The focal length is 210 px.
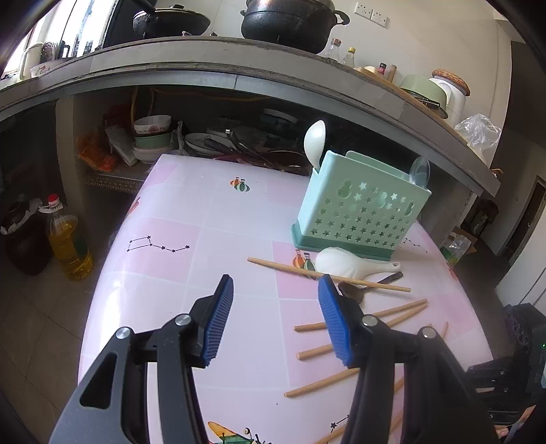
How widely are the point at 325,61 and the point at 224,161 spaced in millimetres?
331

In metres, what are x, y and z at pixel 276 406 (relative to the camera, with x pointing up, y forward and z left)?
(-0.145, 0.127, -0.003)

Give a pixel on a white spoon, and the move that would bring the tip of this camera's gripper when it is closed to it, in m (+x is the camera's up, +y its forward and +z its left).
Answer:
[315,140], offset (0.146, 0.111, -0.053)

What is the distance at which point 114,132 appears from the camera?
56.9 cm

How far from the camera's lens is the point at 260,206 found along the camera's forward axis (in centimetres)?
36.4

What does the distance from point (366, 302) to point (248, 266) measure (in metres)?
0.160

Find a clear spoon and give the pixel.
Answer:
(420, 171)

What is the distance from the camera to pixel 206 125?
87.4 centimetres

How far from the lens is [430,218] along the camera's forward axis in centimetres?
63.8

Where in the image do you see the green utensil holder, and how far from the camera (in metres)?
(362, 205), 0.267 metres

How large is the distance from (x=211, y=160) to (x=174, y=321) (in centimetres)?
46.6

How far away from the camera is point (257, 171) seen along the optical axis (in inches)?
18.91

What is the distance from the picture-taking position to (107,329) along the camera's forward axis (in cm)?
13.2

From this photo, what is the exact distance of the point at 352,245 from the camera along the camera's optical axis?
0.310 m

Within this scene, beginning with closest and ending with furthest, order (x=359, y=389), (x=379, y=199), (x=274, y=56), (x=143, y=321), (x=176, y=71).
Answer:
(x=359, y=389), (x=143, y=321), (x=379, y=199), (x=274, y=56), (x=176, y=71)

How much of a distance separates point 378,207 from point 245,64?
36.7cm

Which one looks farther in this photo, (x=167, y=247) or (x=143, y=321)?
(x=167, y=247)

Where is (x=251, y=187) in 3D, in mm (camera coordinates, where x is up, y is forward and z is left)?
(84, 410, 43)

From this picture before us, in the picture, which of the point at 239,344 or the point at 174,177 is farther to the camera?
the point at 174,177

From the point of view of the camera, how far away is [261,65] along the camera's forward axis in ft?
1.060
